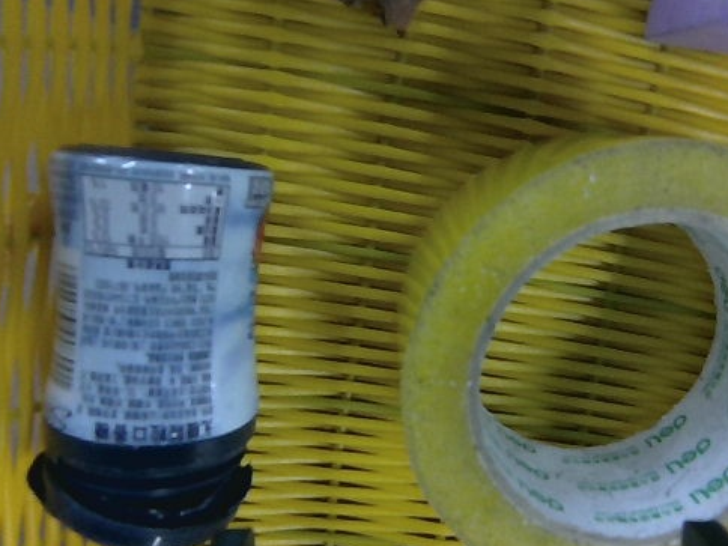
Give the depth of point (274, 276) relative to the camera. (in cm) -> 19.8 cm
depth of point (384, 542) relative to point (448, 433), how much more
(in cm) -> 6.6 cm
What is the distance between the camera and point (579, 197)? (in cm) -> 14.0 cm
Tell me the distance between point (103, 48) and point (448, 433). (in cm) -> 12.4 cm
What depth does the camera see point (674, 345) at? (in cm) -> 19.9 cm
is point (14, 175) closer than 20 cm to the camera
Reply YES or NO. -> YES
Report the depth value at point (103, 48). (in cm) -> 17.6 cm
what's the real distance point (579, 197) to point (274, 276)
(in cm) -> 9.2 cm
